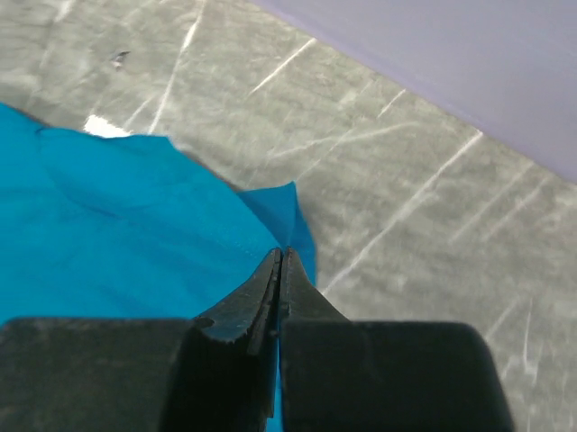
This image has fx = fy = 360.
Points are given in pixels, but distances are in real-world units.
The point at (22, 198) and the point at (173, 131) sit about 12 cm from each other.
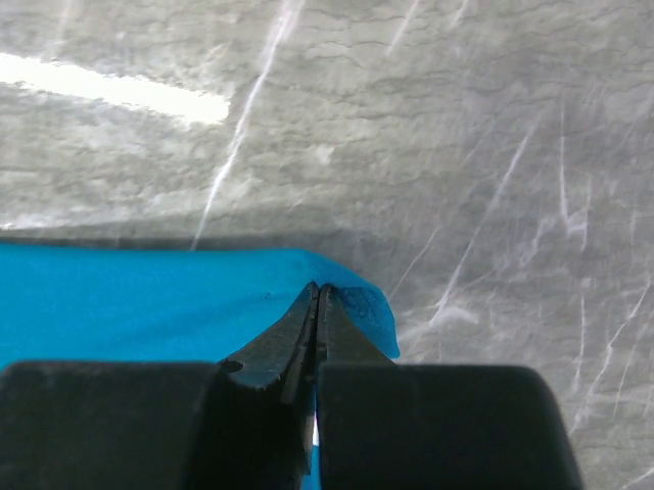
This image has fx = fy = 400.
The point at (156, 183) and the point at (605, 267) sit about 21 cm from each other.
